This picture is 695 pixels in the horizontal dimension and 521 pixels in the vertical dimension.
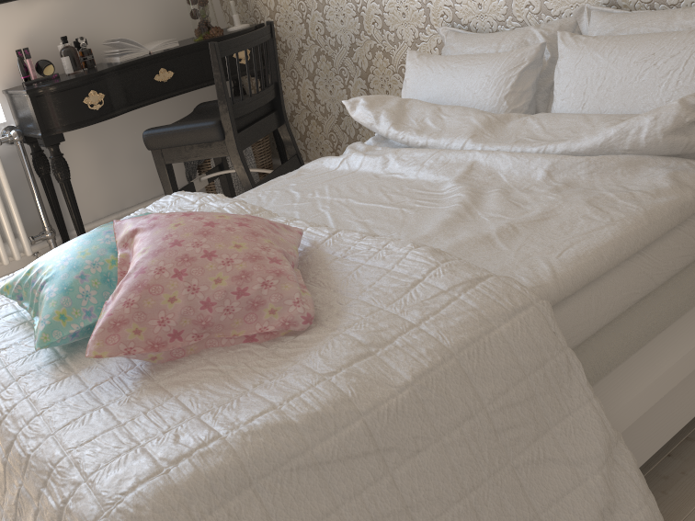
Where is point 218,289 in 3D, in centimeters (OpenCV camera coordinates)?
(-20, 5, 129)

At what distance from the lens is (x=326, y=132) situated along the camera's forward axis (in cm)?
352

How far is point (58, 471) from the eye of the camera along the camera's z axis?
109 cm

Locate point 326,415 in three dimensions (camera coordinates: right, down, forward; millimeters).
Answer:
(-27, 197, 1074)

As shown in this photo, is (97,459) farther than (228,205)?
No

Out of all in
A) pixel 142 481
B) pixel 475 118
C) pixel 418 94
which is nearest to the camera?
pixel 142 481

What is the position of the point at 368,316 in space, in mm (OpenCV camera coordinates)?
(31, 83, 1252)

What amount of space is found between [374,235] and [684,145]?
64cm

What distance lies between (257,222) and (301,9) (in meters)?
2.10

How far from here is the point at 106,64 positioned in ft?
10.8

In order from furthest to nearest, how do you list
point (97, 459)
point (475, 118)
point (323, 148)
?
1. point (323, 148)
2. point (475, 118)
3. point (97, 459)

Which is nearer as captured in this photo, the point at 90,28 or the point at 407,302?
the point at 407,302

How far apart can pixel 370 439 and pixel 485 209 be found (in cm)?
72

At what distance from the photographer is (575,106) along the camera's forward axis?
197cm

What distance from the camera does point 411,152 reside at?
81.3 inches

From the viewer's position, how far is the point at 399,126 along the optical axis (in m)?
2.24

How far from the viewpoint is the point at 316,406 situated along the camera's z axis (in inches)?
42.6

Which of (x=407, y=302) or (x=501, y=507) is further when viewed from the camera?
(x=407, y=302)

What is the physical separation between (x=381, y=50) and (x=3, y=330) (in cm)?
187

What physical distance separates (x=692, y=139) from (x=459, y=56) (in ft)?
2.99

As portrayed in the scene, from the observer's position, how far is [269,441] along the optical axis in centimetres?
104

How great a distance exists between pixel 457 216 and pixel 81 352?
0.76m

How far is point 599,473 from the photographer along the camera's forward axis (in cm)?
119
